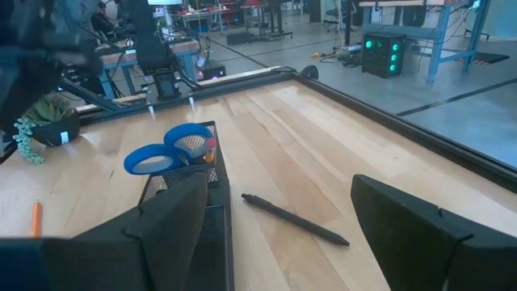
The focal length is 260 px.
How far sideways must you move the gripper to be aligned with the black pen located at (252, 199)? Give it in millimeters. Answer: About 20 millimetres to the left, I think.
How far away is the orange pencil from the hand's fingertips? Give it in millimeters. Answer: The gap is 440 millimetres.
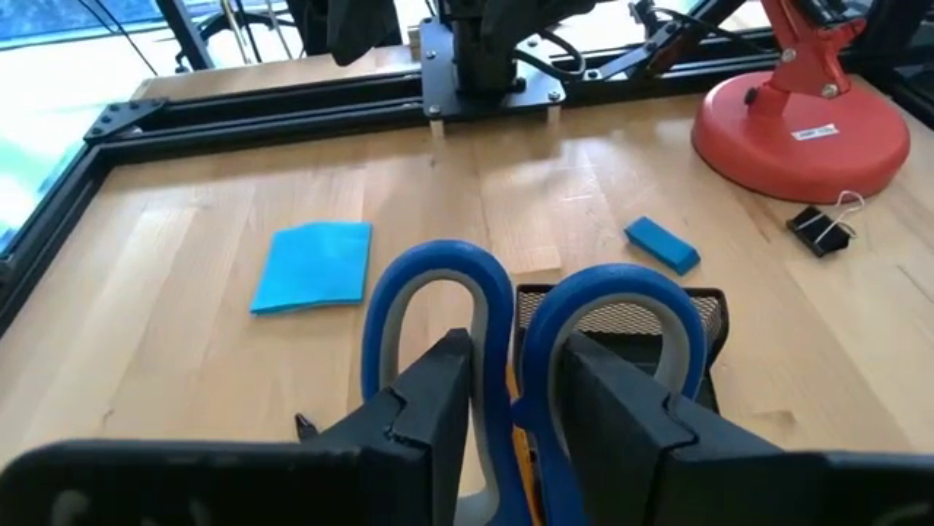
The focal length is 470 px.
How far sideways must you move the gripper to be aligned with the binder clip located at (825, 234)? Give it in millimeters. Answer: About 220 millimetres to the right, I think.
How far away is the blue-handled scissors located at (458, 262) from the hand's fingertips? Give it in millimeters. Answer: The gap is 26 millimetres.
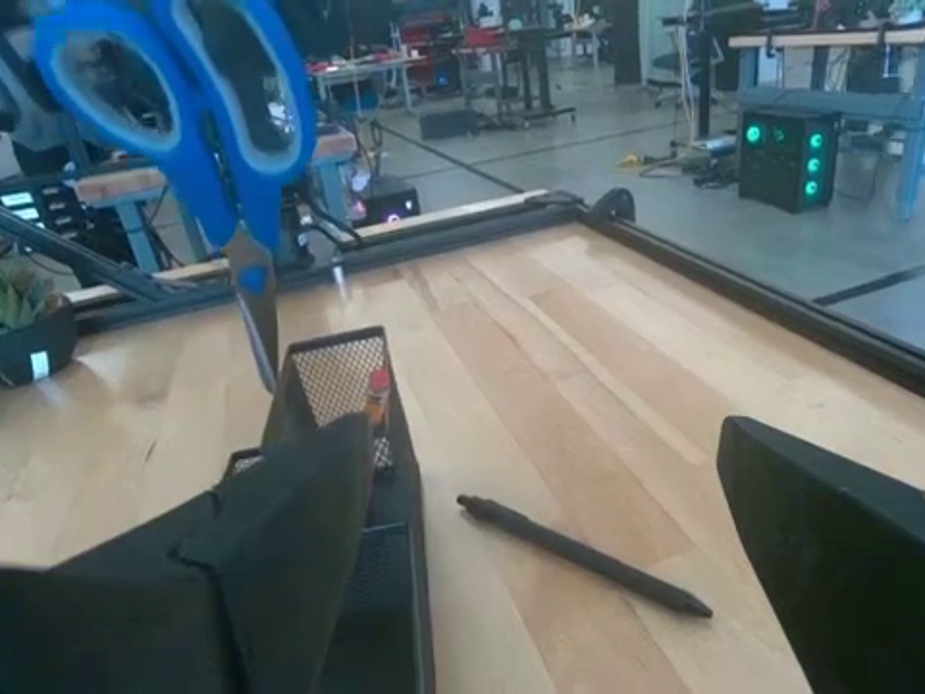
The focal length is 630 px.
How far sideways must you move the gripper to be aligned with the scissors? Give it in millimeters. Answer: About 103 millimetres to the left, I think.
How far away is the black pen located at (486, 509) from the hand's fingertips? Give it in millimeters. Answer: The gap is 249 millimetres.
